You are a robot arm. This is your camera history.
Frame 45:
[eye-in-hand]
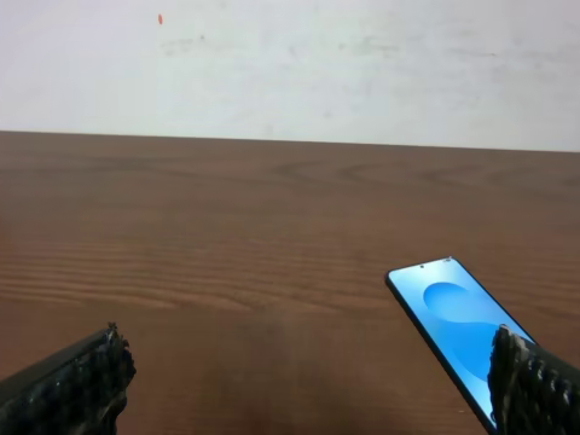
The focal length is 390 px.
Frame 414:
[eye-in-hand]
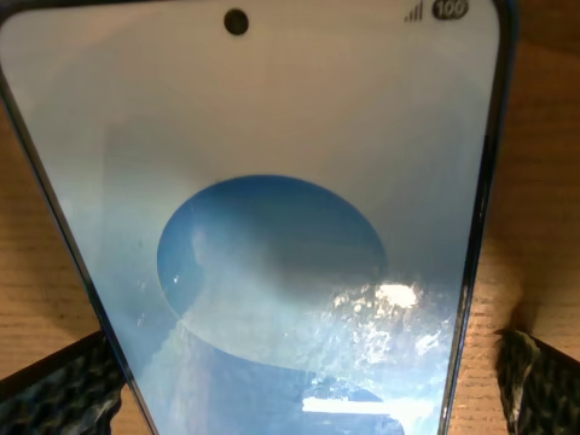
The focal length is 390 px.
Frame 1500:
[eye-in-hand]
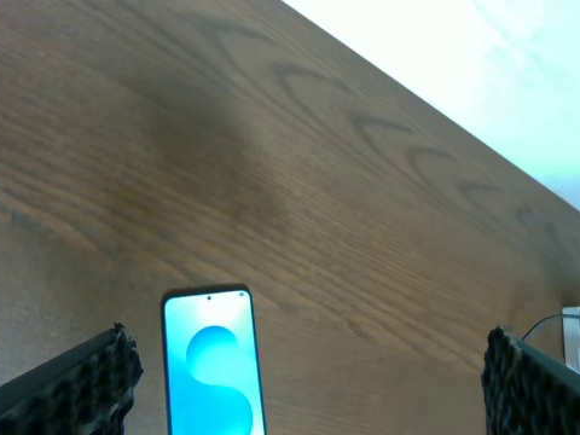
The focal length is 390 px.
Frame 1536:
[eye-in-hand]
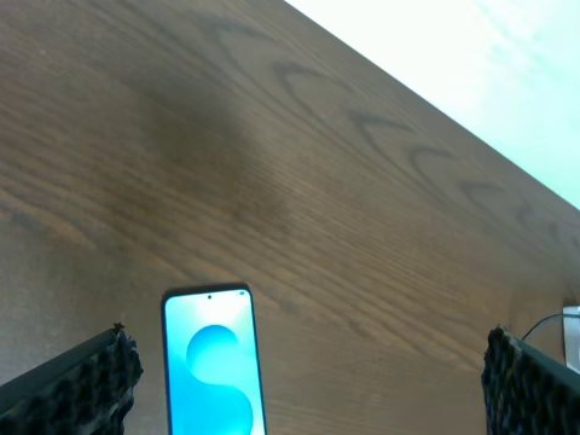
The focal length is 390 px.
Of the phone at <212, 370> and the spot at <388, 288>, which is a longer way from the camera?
It's the spot at <388, 288>.

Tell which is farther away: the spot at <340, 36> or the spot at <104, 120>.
The spot at <340, 36> is farther.

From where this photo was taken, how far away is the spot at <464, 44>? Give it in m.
It's 0.463 metres away.

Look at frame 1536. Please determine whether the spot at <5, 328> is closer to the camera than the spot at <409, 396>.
Yes.

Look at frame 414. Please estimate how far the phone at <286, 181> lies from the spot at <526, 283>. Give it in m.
Roughly 0.056 metres in a straight line.

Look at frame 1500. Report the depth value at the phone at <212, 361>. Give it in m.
About 0.317 metres.

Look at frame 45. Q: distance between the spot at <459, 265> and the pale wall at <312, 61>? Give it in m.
Around 0.347 metres.

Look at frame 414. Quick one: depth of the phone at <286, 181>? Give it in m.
The phone at <286, 181> sits about 0.072 metres away.

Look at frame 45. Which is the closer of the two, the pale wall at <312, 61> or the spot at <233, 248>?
The spot at <233, 248> is closer.

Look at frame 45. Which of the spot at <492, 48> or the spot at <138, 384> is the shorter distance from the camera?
I'd say the spot at <138, 384>.

